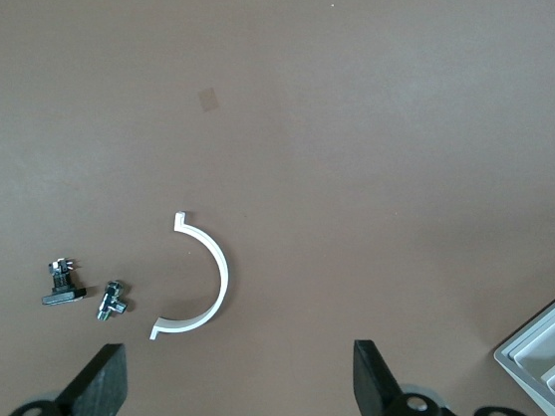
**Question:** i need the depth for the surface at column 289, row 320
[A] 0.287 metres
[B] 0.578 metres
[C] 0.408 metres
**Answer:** [B]

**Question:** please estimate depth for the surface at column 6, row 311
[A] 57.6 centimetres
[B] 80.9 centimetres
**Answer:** [A]

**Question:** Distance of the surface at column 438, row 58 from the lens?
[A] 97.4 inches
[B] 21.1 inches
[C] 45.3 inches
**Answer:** [B]

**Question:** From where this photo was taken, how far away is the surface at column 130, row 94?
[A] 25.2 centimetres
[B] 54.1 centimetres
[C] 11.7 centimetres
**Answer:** [B]

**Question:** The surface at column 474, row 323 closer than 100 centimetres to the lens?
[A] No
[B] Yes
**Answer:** [B]

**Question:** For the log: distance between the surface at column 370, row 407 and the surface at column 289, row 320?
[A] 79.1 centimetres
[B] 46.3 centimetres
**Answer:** [B]

